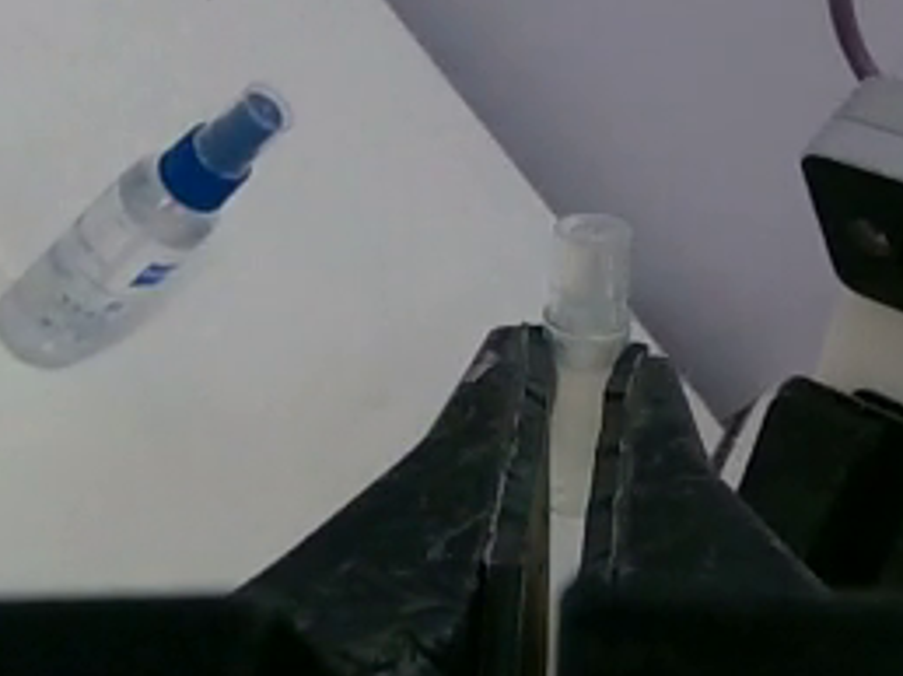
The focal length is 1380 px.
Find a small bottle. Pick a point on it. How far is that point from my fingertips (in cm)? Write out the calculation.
Where the fingertips would meet: at (584, 380), depth ≈ 14.9 cm
Small bottle: at (99, 281), depth ≈ 42.2 cm
Forward = object depth - fingertip depth = 42.2 - 14.9 = 27.3 cm
Right of the fingertips ≈ -16.0 cm
Down from the fingertips ≈ 0.0 cm
Distance = √(forward² + right² + down²) = √(27.3² + (-16.0)² + 0.0²) = 31.6 cm
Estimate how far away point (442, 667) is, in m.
0.07
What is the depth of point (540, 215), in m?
0.74
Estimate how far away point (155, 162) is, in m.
0.41
